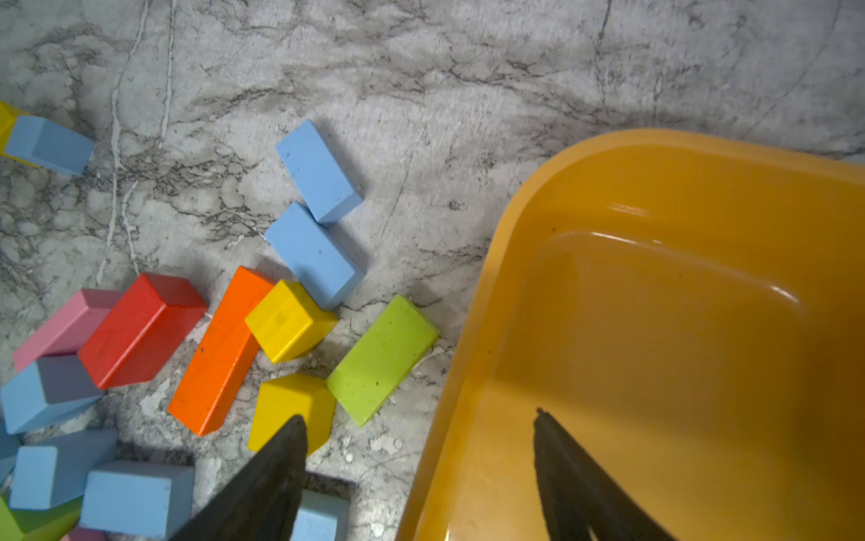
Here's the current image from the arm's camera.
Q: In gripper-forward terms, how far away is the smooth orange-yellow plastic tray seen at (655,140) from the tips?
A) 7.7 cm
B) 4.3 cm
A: B
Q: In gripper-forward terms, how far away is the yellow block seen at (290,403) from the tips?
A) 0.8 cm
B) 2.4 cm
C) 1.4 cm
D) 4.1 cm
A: D
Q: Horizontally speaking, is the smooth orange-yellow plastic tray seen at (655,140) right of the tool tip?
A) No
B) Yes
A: B
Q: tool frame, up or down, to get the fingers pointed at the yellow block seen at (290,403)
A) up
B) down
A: B
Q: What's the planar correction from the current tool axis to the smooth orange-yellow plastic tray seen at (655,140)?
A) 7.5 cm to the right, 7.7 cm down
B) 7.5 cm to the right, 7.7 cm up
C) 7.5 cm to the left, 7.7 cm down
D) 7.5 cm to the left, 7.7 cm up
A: B
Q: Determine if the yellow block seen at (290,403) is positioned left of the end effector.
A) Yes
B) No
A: A
